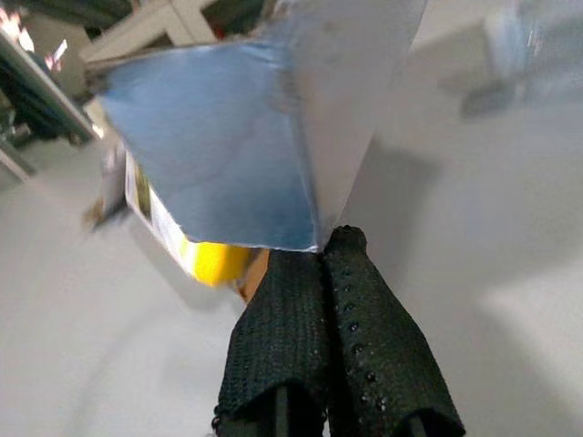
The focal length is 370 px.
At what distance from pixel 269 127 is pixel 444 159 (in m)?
0.129

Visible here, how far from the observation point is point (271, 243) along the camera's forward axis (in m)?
0.079

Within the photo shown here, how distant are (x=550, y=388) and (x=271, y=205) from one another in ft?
0.264

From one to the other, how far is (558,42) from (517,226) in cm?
9.8

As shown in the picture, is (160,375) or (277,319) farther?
(160,375)

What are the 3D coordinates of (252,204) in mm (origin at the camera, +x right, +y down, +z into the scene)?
(-8, -2, 73)

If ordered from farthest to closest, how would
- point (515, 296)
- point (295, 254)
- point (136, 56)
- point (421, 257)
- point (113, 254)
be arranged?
point (113, 254) → point (421, 257) → point (515, 296) → point (295, 254) → point (136, 56)

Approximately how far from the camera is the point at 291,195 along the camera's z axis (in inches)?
2.72

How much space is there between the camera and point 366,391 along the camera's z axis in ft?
0.180

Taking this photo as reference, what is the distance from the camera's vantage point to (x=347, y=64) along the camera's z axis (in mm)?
73

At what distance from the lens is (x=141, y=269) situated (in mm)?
221

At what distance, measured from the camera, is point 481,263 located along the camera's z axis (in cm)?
12.0

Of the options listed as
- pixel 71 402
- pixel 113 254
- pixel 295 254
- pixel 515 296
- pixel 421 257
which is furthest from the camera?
pixel 113 254

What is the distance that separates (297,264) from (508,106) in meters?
0.152

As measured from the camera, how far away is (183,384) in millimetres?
139

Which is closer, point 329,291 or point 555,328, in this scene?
point 329,291

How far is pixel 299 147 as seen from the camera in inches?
2.48

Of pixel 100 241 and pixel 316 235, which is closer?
pixel 316 235

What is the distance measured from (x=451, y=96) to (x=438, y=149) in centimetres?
4.9

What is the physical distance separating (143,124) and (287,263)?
39 millimetres

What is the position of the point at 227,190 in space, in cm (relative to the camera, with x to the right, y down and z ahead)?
(-1.3, -0.5, 7.3)

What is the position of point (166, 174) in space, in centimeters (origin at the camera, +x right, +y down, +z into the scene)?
(-2.5, -0.8, 7.4)

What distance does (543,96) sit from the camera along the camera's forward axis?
164 mm
